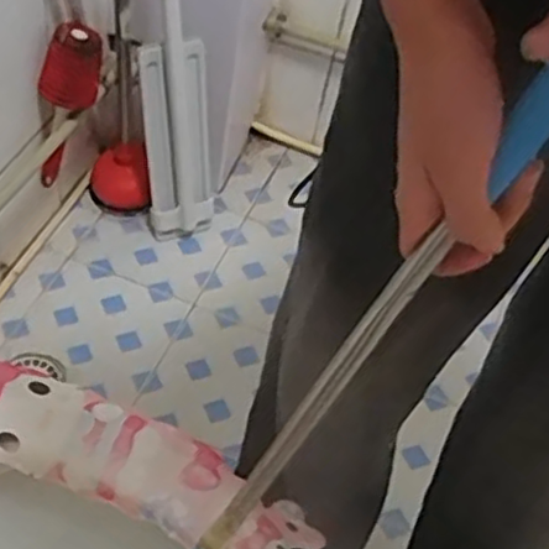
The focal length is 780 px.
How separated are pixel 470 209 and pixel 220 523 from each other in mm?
302

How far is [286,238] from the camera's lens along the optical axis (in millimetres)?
1545

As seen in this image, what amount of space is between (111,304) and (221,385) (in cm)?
25.7

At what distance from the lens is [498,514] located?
745 millimetres

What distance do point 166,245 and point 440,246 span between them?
1.12 metres

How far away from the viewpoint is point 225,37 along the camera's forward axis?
1.39 metres

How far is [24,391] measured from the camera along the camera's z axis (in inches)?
29.10

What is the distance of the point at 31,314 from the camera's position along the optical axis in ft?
4.39

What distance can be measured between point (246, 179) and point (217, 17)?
41.0cm

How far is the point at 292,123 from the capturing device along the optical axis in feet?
5.76

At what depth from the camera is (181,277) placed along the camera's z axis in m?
1.46

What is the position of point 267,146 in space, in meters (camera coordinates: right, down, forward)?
(-0.021, -0.271, 1.747)

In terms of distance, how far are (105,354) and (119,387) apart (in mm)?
83

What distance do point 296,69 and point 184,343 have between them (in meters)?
0.71

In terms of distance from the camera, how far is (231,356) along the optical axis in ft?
4.36

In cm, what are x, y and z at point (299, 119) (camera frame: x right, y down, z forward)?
(4.8, -32.8, 175.4)

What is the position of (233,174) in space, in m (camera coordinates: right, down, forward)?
(-0.094, -0.208, 1.705)

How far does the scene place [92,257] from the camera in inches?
57.56
